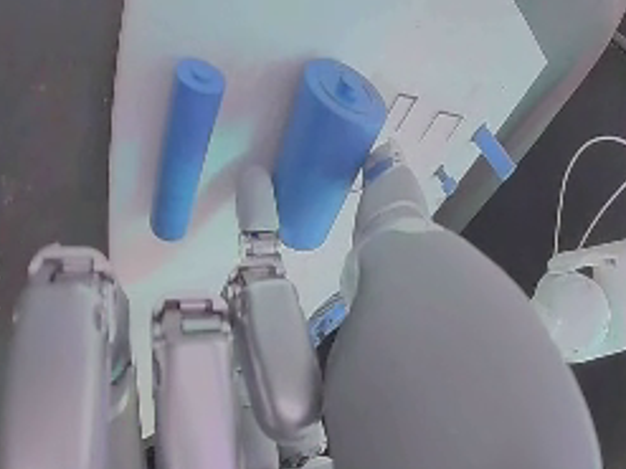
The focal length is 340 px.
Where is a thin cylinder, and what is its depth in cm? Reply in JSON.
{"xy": [186, 145], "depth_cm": 8.9}
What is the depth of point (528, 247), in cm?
72.9
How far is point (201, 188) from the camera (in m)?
0.127
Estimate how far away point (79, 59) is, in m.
0.068
